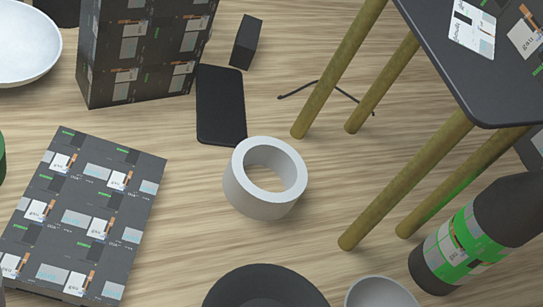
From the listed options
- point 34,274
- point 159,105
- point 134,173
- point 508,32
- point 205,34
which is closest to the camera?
point 34,274

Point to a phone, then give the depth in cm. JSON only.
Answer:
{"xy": [220, 106], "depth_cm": 80.0}

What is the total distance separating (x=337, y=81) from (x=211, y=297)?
1.064ft

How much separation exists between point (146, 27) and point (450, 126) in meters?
0.368

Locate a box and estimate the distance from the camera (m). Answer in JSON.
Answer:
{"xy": [246, 42], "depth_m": 0.842}

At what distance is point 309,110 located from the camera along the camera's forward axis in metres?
0.775

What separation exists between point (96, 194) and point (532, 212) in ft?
1.601

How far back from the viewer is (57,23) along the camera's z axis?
0.789m

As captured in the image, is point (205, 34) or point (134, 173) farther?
point (205, 34)

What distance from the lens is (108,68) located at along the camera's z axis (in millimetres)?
679

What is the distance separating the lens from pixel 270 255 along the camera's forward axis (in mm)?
691

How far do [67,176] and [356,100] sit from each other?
1.606 ft

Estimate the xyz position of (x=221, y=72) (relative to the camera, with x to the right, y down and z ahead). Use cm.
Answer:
(-7.8, -12.6, 84.2)

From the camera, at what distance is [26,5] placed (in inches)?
29.21

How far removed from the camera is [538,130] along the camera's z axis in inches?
36.93

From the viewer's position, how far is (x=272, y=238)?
0.707 m

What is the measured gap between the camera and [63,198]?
0.615 metres

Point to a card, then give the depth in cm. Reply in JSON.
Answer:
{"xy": [473, 29], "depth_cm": 60.1}

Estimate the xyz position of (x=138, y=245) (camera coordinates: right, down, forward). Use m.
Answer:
(-0.150, 0.103, 0.612)
